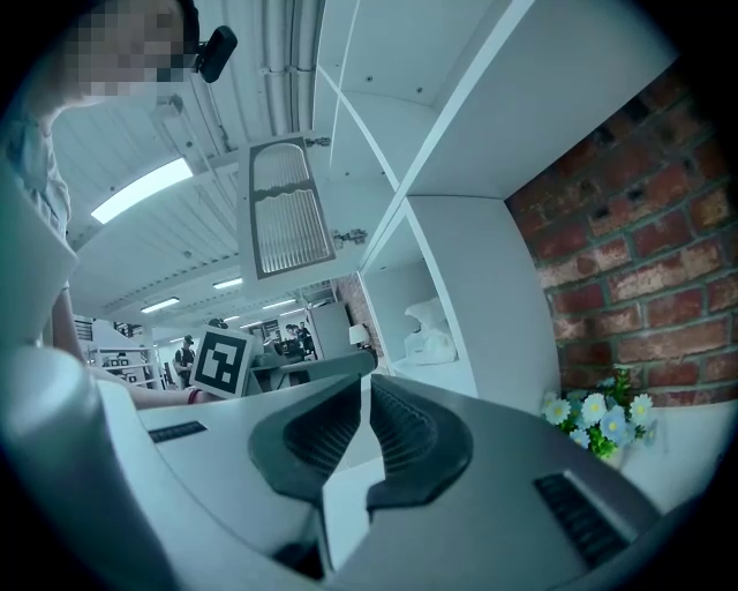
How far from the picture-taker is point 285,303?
149.56 inches

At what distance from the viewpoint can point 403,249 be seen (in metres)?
0.338

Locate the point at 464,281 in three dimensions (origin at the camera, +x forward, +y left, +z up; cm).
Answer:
(18.3, -11.0, 1.2)

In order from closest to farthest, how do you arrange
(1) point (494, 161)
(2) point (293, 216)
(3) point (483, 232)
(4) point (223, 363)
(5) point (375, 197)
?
(4) point (223, 363) < (1) point (494, 161) < (3) point (483, 232) < (2) point (293, 216) < (5) point (375, 197)

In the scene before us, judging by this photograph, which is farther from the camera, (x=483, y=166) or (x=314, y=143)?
(x=314, y=143)

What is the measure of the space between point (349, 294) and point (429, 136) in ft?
6.929

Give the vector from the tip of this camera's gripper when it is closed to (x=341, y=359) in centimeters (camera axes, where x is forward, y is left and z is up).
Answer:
(6.3, 1.8, -1.6)

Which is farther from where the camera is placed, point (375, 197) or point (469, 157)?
point (375, 197)

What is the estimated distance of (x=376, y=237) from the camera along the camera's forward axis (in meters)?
0.301

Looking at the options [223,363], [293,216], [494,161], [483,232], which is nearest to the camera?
[223,363]

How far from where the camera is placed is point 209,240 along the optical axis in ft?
6.828

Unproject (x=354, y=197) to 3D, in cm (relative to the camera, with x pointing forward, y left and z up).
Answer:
(50.4, 3.8, 29.0)

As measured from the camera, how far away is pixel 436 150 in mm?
131

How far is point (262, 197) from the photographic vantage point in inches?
17.92

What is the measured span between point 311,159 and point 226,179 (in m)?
1.701

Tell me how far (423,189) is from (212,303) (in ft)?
15.165

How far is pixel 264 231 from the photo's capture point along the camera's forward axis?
1.428ft

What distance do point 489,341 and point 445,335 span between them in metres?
0.126

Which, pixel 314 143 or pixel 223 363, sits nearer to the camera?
pixel 223 363

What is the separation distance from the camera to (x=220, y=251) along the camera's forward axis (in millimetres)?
2431

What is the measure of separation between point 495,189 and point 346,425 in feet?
1.164

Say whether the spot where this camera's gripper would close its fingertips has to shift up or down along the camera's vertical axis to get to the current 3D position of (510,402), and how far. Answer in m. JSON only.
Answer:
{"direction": "down", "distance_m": 0.089}

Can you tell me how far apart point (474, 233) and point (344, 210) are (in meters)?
0.385

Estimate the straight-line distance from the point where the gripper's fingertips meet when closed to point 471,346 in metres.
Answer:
0.133

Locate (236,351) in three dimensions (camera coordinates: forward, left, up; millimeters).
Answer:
(138, 122, -56)

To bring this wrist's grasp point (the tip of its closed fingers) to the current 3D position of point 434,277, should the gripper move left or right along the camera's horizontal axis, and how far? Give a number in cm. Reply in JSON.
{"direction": "right", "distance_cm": 8.2}

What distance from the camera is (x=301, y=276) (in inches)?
16.69
